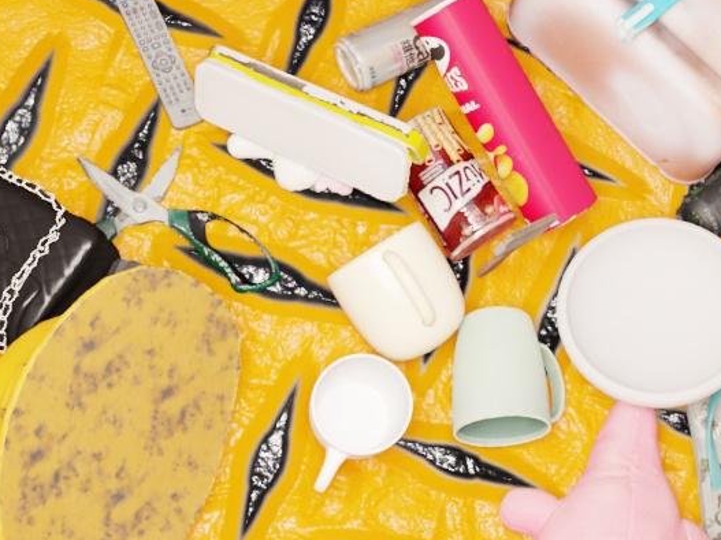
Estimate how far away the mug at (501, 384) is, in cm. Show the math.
Opposite edges: (502, 306), (502, 447)
True span ≈ 12.2 cm
Apparent span = 447 − 306 = 141 px
Focal length ≈ 1260 px
Depth = focal length × true span / apparent span = 1260 × 12.2 / 141 = 109.0 cm
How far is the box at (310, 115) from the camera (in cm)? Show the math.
Opposite edges: (195, 69), (417, 162)
True span ≈ 20.5 cm
Apparent span = √((417 − 195)² + (162 − 69)²) = 241 px
Depth = focal length × true span / apparent span = 1260 × 20.5 / 241 = 107.2 cm
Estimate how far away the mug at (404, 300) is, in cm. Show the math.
Opposite edges: (371, 247), (436, 348)
True span ≈ 10.1 cm
Apparent span = √((436 − 371)² + (348 − 247)²) = 120 px
Depth = focal length × true span / apparent span = 1260 × 10.1 / 120 = 106.0 cm
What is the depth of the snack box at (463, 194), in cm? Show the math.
Opposite edges: (410, 120), (492, 239)
True span ≈ 12.9 cm
Apparent span = √((492 − 410)² + (239 − 120)²) = 145 px
Depth = focal length × true span / apparent span = 1260 × 12.9 / 145 = 112.1 cm
